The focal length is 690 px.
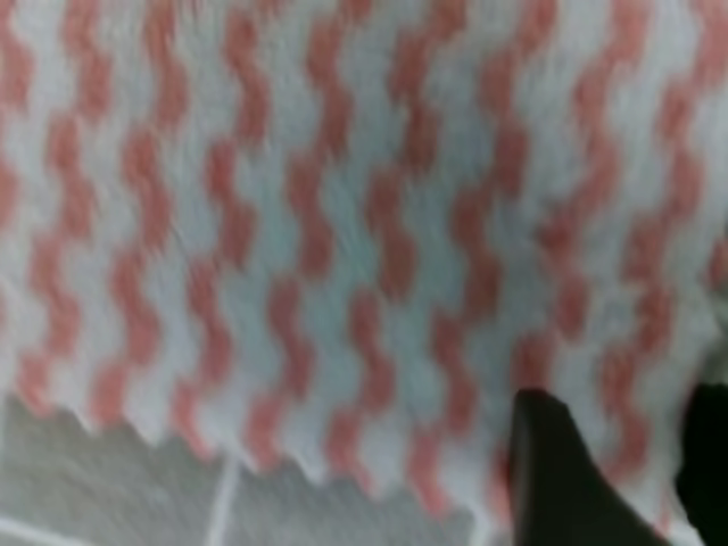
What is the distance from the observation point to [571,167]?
0.114 meters

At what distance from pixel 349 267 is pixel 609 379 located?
48mm

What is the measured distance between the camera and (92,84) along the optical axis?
123mm

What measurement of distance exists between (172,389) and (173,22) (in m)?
0.065

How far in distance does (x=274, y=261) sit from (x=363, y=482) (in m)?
0.043

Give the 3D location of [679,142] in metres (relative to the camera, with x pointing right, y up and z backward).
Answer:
(0.052, 0.024, -0.111)

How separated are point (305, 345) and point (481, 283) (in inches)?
1.29

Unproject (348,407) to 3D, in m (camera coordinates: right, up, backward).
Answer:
(-0.001, -0.021, -0.124)

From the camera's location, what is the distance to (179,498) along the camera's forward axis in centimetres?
13.2

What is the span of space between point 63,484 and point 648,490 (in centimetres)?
10.8

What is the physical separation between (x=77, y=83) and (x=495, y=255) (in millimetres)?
79

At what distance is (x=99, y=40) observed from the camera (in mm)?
122

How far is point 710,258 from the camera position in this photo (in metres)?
0.113

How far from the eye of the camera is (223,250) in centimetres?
12.4

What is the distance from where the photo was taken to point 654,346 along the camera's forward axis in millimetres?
116

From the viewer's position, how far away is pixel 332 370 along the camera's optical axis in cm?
12.3

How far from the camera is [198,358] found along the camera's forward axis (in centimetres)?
12.6

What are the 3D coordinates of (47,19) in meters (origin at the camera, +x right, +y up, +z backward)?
(-0.053, 0.048, -0.122)
